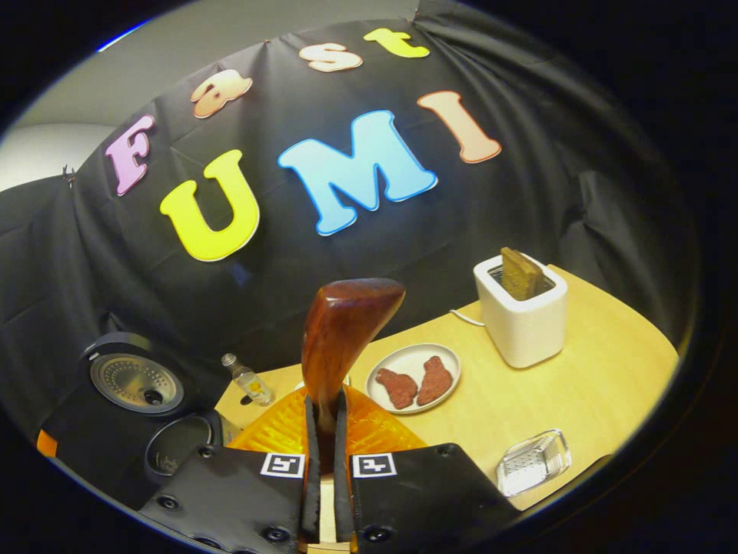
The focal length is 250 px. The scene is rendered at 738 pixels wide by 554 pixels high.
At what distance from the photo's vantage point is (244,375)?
0.498 meters

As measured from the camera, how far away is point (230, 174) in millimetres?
558

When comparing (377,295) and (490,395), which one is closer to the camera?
(377,295)

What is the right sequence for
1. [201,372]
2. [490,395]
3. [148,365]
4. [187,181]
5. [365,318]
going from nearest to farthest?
[365,318]
[148,365]
[490,395]
[187,181]
[201,372]

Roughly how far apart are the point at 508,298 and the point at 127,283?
3.402 feet

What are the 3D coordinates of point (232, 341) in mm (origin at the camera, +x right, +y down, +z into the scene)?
(-441, 242, 695)

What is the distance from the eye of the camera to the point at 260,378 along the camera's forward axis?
68.4 centimetres

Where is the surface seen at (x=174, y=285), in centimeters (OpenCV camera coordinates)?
(-60.4, 2.6, 59.4)

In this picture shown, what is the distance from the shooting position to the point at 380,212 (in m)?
0.627

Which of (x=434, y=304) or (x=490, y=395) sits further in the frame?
(x=434, y=304)

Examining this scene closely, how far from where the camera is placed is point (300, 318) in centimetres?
69.5

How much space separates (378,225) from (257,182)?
35.7 centimetres

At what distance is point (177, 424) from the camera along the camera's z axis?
0.883ft

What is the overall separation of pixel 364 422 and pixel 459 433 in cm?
32.9

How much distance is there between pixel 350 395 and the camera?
0.115 m

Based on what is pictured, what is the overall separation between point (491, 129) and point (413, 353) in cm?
76.8

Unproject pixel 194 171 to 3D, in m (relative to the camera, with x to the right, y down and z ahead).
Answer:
(-0.495, -0.367, 0.528)

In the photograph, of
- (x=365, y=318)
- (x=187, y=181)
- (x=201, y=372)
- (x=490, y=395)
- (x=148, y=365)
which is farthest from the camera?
(x=201, y=372)

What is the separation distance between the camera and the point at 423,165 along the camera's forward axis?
0.595m

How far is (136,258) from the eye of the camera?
521 millimetres

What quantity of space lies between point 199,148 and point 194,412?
792mm

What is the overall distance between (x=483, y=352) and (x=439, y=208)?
420 millimetres

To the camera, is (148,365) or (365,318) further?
(148,365)
